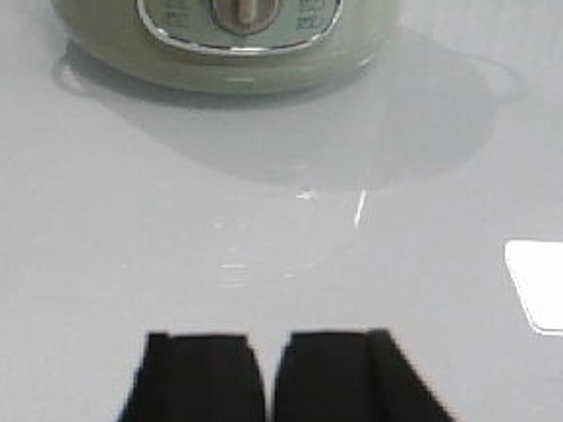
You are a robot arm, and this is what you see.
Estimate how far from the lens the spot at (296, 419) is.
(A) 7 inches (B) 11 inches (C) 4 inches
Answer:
(C) 4 inches
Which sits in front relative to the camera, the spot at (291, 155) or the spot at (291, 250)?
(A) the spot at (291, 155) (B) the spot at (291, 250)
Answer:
(B) the spot at (291, 250)
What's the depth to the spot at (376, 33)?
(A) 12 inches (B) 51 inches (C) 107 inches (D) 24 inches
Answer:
(D) 24 inches
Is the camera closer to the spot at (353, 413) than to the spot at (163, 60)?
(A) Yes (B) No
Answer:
(A) Yes
